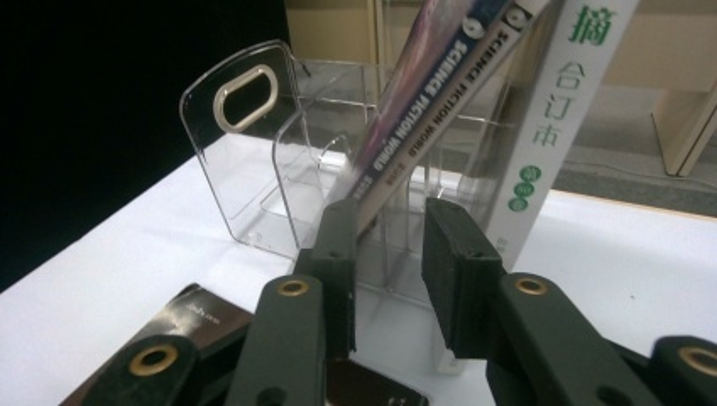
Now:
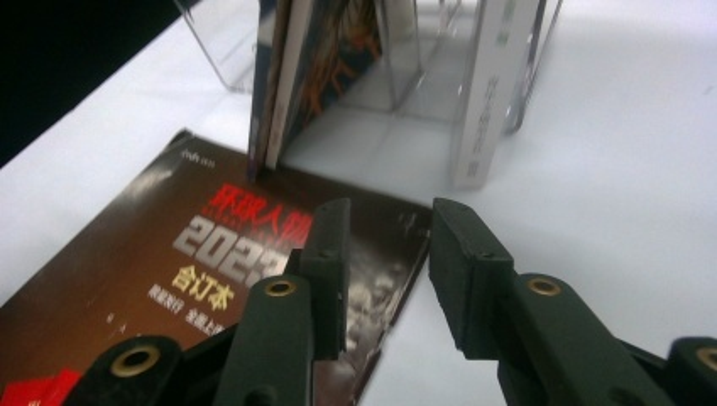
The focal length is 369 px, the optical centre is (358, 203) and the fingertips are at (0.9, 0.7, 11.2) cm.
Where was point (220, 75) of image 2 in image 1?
[227, 223]
